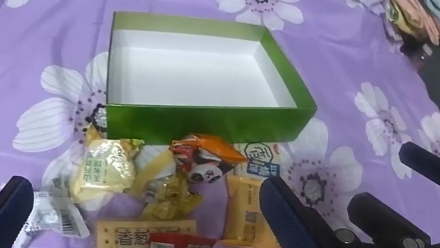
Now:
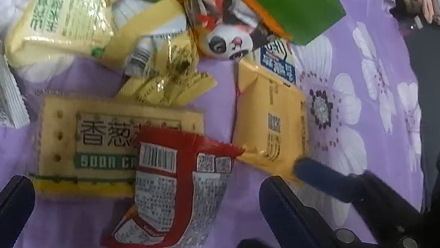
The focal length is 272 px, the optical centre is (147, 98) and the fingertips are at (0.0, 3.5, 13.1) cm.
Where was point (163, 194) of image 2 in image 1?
out of view
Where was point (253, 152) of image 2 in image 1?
[234, 239]
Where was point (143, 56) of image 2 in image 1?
[153, 190]
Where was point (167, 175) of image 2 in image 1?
out of view
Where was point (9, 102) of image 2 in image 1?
[77, 224]
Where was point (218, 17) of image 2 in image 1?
[191, 163]
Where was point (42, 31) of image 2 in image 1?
[91, 181]
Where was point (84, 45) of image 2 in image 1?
[118, 187]
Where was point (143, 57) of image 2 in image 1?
[153, 191]
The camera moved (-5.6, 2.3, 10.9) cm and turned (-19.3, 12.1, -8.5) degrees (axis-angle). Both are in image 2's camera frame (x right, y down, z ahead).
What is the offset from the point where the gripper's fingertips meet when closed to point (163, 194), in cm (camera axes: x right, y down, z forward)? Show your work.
Match in image 1: out of view, so can't triangulate
Depth ≈ 13.0 cm
Right of the camera ≈ 0.8 cm
Down from the camera ≈ 4.8 cm
Offset = (right, down, depth) - fingertips = (0.8, 4.8, 13.0) - (0.0, 3.5, 13.1) = (0.8, 1.3, -0.1) cm
Between the fingers? maybe
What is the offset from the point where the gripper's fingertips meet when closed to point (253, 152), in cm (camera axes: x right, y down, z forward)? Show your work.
Match in image 1: (234, 239)
Lens distortion: large, but it mostly cancels out here
Corrected for the turn = (234, 239) rotated by (19.3, -12.1, 8.5) degrees = (156, 139)
Shift in x = 156 - 253 = -97 px
Pixels from centre = 156 - 147 = 9 px
Depth = (focal length × move right - pixels from centre × move ahead) / shift = (272 × (-5.6) - 9 × 10.9) / (-97) = (-1523.2 - 98.1) / (-97) = -1621.3 / (-97) = 16.7 cm
Right of the camera ≈ 7.0 cm
Down from the camera ≈ 3.6 cm
Offset = (right, down, depth) - fingertips = (7.0, 3.6, 16.7) - (0.0, 3.5, 13.1) = (7.0, 0.1, 3.6) cm
Between the fingers? no
